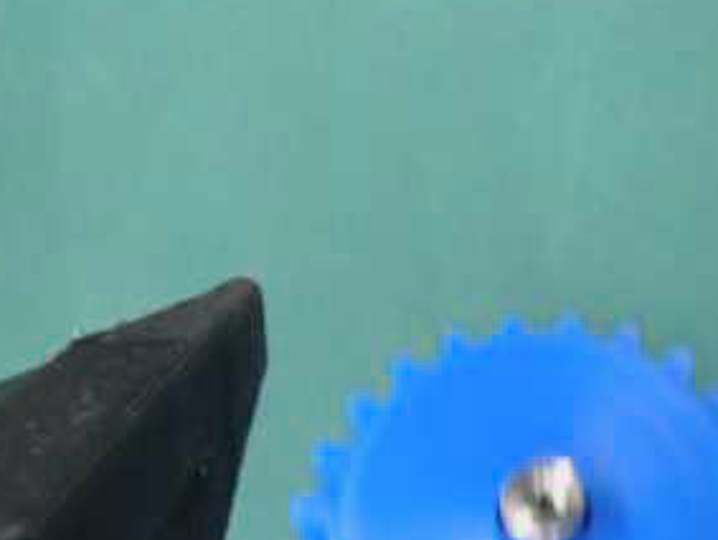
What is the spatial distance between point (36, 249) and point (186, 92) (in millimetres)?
44

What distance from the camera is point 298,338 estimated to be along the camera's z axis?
0.998ft

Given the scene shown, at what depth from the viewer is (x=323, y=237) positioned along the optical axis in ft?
1.030

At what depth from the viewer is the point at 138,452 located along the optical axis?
0.120 m

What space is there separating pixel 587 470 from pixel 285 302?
0.087m

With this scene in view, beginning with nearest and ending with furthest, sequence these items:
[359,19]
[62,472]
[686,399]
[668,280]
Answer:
[62,472], [686,399], [668,280], [359,19]

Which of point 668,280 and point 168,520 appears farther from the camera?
point 668,280

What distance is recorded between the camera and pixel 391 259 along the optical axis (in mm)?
310

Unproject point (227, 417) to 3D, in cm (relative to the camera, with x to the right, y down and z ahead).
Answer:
(-1.2, 1.3, 14.8)

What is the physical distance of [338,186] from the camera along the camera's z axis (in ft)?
1.048

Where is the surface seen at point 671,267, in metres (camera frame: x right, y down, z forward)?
(0.058, 0.000, 0.302)

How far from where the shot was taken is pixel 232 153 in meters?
0.326

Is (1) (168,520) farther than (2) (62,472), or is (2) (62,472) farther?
(1) (168,520)

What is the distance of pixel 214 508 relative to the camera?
14.5 cm

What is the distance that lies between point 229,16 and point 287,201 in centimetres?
4.7

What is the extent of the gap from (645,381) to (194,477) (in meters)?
0.121

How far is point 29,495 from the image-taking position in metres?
0.104

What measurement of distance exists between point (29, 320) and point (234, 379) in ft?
0.563

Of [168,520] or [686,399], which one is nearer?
[168,520]

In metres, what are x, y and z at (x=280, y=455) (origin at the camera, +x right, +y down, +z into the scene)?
(-0.014, 0.033, 0.293)

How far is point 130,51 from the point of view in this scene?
341 millimetres

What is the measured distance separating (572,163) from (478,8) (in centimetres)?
4.2

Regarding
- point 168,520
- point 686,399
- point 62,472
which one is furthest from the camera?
point 686,399
